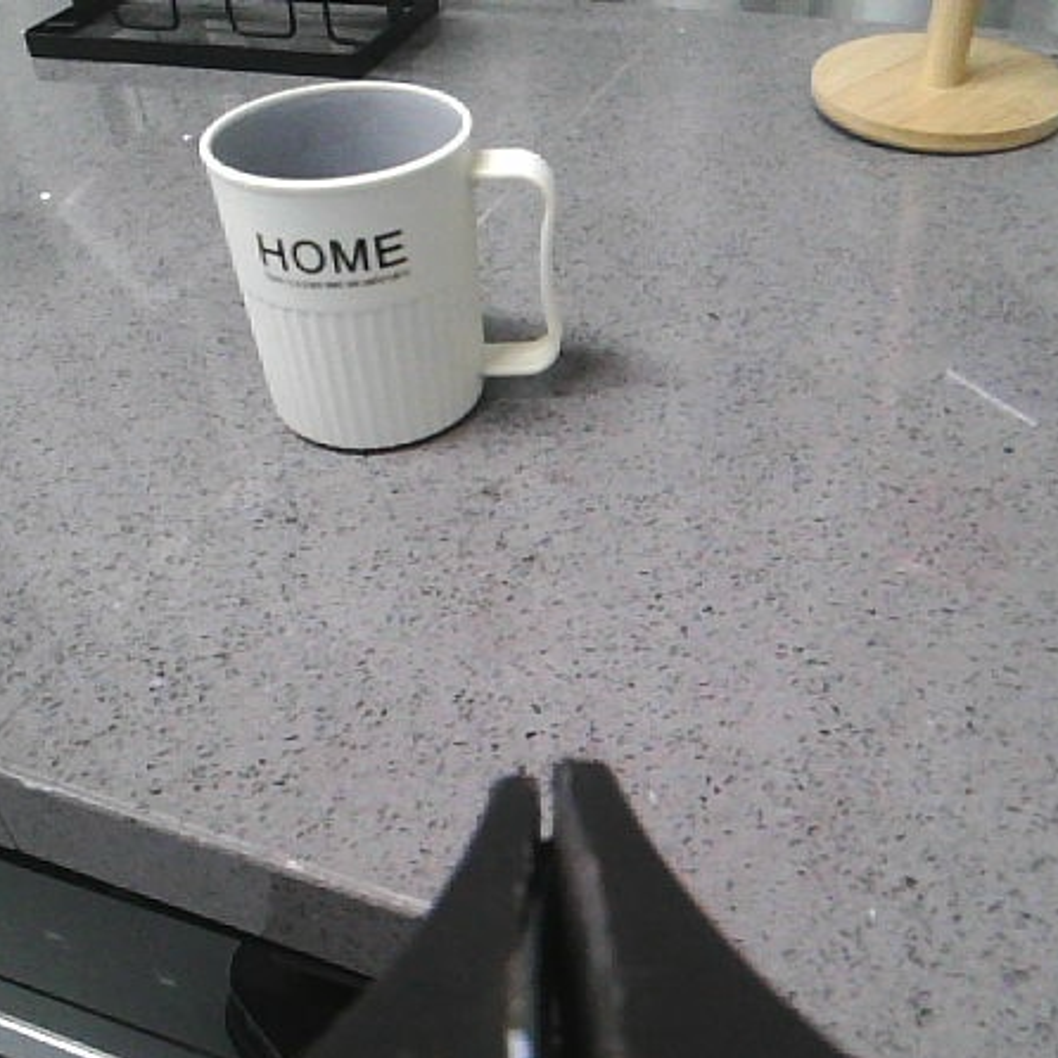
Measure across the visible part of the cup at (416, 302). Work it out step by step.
Real size ≈ 11.6 cm
Edge pixels: (351, 81), (452, 422)
Apparent size = √((452 − 351)² + (422 − 81)²) = 356 px
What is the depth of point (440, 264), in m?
0.36
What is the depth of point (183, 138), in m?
0.61
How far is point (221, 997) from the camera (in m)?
0.36
